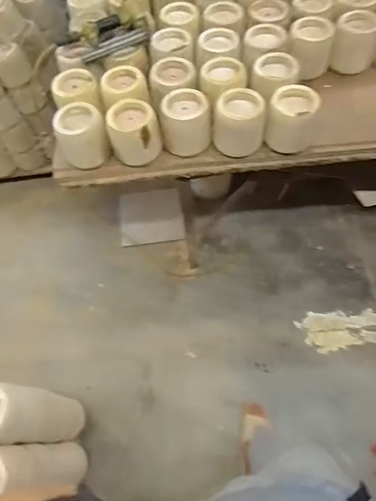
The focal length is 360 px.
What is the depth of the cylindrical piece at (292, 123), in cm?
97.1
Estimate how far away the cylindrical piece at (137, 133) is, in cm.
94.6
